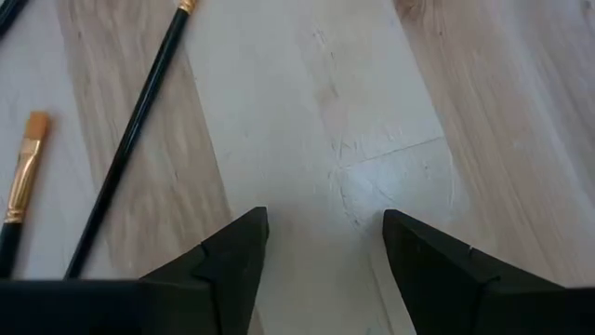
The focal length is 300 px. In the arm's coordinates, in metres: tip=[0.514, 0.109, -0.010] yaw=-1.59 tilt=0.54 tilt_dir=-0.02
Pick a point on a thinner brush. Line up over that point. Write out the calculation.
Thinner brush: at (172, 37)
Where the gripper would land: (327, 220)
Error right in the image ~ -0.059 m
Error up in the image ~ 0.069 m
Image right, in the arm's axes = (cos(yaw), sin(yaw)) = (cos(-1.59), sin(-1.59)) = (-0.019, -1.000)
Image up, in the arm's axes = (-sin(yaw), cos(yaw)) = (1.000, -0.019)
Move = error right * image right + error up * image up = -0.059 * (-0.019, -1.000) + 0.069 * (1.000, -0.019) = (0.070, 0.058) m
New position = tip + move = (0.514, 0.109) + (0.070, 0.058) = (0.584, 0.167) m
Distance to move = sqrt(0.070**2 + 0.058**2) = 0.091 m
Already lined up (within 0.02 m)? 0.091 >= 0.02, so no
